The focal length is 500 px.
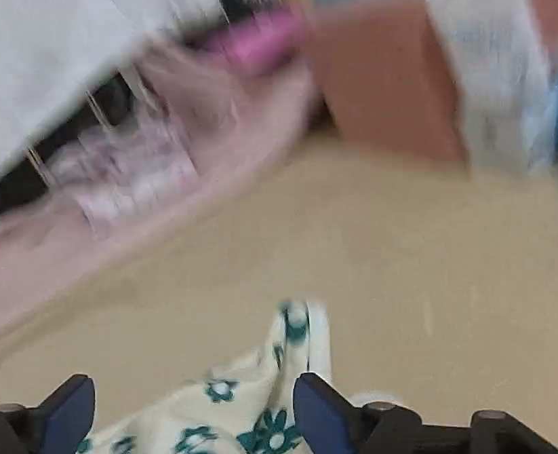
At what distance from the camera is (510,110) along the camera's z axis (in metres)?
0.30

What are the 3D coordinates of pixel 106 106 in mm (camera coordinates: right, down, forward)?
(-278, -202, 785)

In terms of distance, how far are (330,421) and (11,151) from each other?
73.8 centimetres

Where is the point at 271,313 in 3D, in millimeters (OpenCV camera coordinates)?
(-4, 54, 313)

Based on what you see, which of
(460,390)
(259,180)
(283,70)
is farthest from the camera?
(283,70)

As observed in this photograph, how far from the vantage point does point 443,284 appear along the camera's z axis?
26.6cm

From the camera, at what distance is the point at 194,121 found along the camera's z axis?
0.70m

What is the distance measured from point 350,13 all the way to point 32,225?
1.887 ft

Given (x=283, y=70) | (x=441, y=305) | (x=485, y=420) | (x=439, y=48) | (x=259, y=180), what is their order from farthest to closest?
1. (x=283, y=70)
2. (x=259, y=180)
3. (x=439, y=48)
4. (x=441, y=305)
5. (x=485, y=420)

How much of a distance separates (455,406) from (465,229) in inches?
5.27

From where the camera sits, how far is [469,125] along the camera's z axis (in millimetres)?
337

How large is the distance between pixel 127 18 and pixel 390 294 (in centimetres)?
57.4

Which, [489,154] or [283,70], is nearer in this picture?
[489,154]

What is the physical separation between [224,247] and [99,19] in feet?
1.41

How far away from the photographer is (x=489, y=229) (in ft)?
0.95

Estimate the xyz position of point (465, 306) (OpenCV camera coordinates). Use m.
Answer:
(0.096, 0.038, 0.243)

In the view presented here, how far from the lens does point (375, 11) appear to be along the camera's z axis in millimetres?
349

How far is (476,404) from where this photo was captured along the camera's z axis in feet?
0.62

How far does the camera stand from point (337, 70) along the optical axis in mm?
442

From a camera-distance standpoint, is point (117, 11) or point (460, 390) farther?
point (117, 11)

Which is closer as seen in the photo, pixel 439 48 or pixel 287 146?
pixel 439 48

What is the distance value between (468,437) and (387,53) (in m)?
0.33

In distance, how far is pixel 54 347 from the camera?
400 mm
